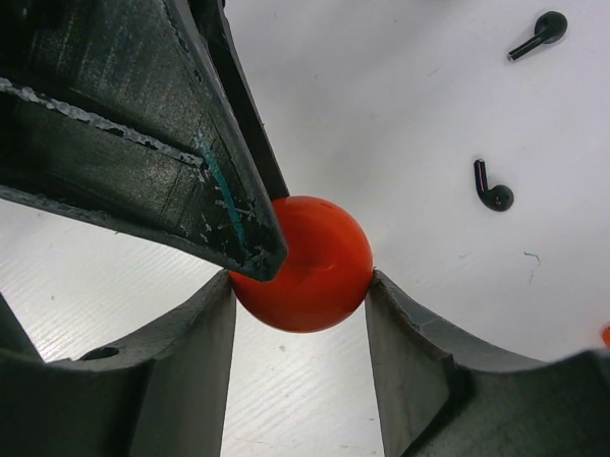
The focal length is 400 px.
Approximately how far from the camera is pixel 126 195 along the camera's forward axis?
98 millimetres

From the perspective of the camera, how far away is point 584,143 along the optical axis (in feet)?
0.730

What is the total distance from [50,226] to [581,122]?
0.345 metres

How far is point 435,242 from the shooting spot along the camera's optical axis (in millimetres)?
236

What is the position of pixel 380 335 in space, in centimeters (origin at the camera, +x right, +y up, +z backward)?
(2.1, -3.0, -11.2)

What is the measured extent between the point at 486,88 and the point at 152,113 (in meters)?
0.206

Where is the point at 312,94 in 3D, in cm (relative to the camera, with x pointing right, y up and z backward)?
(0.4, 8.3, -24.7)

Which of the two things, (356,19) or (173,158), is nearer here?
(173,158)

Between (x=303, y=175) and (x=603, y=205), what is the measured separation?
17.2 cm

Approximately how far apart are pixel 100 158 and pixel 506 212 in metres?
0.214

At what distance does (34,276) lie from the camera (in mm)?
279

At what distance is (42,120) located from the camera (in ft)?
0.291

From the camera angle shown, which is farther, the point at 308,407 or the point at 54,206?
the point at 308,407

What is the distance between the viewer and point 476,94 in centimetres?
23.2

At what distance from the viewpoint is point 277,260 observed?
0.355ft

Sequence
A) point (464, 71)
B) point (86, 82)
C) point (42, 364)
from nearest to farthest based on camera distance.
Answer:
1. point (42, 364)
2. point (86, 82)
3. point (464, 71)

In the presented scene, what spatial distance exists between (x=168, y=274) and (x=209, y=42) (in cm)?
17.4

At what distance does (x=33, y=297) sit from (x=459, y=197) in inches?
11.62

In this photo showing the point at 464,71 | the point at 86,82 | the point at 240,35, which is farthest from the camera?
the point at 240,35

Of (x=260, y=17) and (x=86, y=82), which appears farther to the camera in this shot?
(x=260, y=17)

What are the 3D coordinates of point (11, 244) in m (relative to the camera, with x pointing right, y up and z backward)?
(-0.209, -0.012, -0.282)

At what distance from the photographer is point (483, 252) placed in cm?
23.2

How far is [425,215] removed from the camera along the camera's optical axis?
23.7 centimetres
